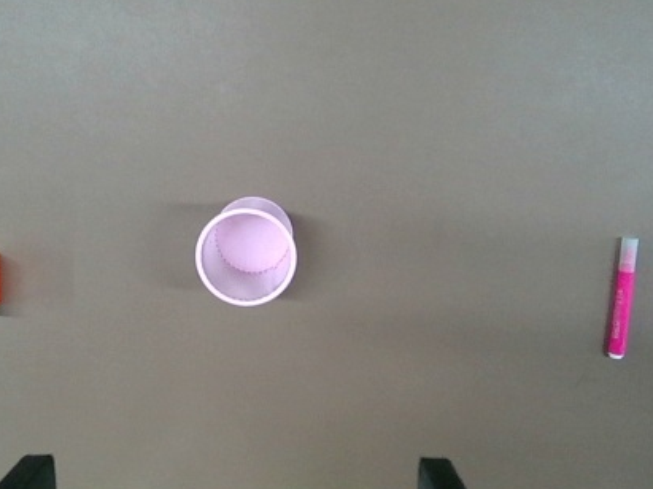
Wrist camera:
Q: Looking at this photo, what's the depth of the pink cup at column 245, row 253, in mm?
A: 634 millimetres
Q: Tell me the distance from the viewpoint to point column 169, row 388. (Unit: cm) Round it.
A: 67 centimetres
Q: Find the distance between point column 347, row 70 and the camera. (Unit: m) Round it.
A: 0.61 metres
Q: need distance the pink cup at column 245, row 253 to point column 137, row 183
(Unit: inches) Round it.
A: 5 inches
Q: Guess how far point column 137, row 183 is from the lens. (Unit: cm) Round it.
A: 62 centimetres
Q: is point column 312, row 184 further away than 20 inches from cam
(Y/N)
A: Y
